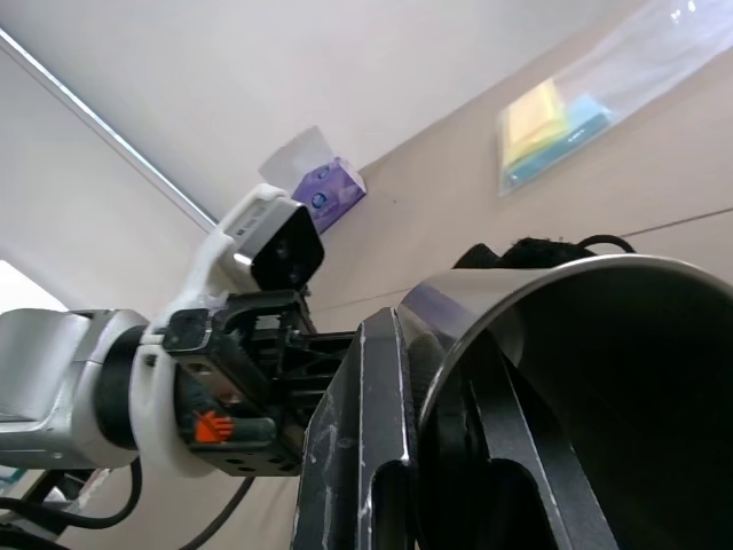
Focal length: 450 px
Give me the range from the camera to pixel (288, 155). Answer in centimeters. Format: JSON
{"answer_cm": 69.1}
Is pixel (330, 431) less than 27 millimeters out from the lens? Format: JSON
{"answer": false}
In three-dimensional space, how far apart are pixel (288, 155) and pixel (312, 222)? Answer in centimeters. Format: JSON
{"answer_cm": 51.8}
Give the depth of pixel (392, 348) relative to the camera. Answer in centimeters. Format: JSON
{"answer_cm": 7.3}
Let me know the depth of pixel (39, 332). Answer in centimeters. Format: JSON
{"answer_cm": 18.0}
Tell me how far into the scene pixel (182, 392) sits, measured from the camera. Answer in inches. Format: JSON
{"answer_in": 6.3}
